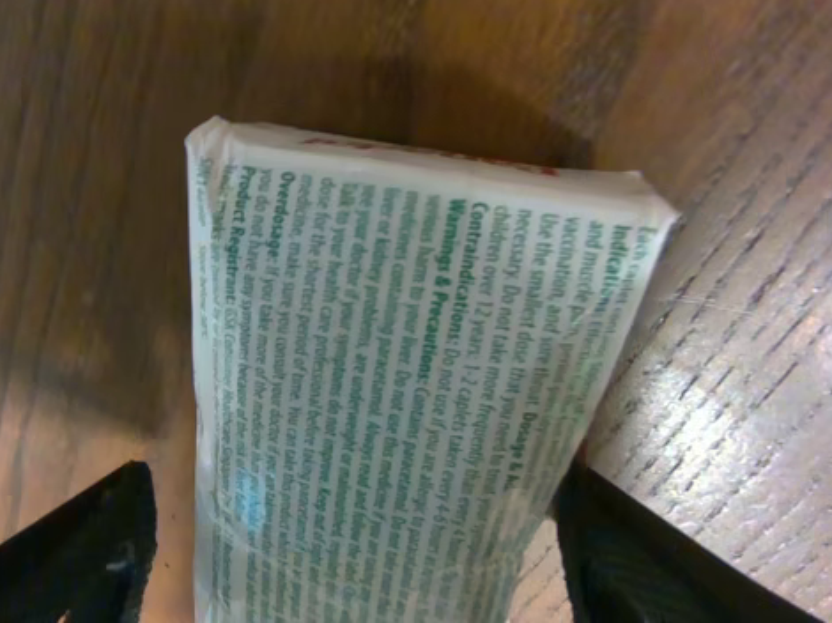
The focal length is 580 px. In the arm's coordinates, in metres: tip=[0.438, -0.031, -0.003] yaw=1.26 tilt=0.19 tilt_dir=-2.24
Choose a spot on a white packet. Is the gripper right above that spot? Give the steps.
White packet: at (422, 278)
Spot straight below the gripper: (354, 512)
Offset right in the picture: about 0.010 m
Offset up in the picture: about 0.043 m
Picture right, in the arm's axes = (cos(yaw), sin(yaw)) = (cos(1.26), sin(1.26)) = (0.306, 0.952)
Picture up, in the arm's axes = (-sin(yaw), cos(yaw)) = (-0.952, 0.306)
Move = offset right * picture right + offset up * picture up = 0.010 * (0.306, 0.952) + 0.043 * (-0.952, 0.306) = (-0.038, 0.023) m
Goal = tip + move = (0.438, -0.031) + (-0.038, 0.023) = (0.400, -0.008) m
Distance to move = sqrt((-0.038)^2 + 0.023^2) = 0.044 m
Lined up (within 0.02 m)? 0.044 >= 0.02, so no
